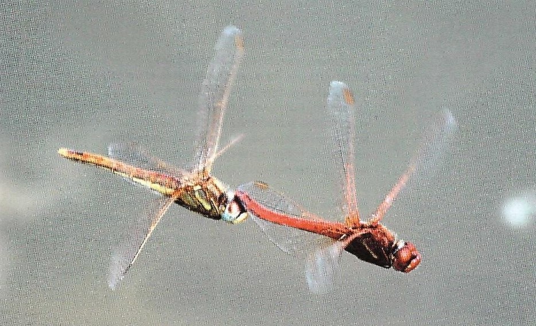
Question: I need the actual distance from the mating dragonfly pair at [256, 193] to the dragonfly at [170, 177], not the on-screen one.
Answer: Just about 0.7in.

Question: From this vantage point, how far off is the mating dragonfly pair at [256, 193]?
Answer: Its depth is about 6.7in.

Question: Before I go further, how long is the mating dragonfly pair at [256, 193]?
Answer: Around 2.8in long.

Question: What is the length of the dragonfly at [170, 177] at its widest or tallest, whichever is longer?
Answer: I'd guess 2.2in.

